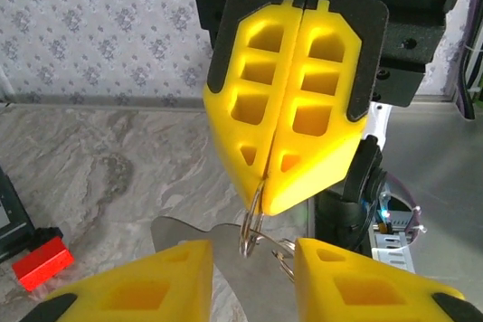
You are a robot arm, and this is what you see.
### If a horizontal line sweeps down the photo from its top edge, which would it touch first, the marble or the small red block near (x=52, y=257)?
The marble

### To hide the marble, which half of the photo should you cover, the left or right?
Left

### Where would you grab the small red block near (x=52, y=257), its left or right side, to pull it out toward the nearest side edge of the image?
Left

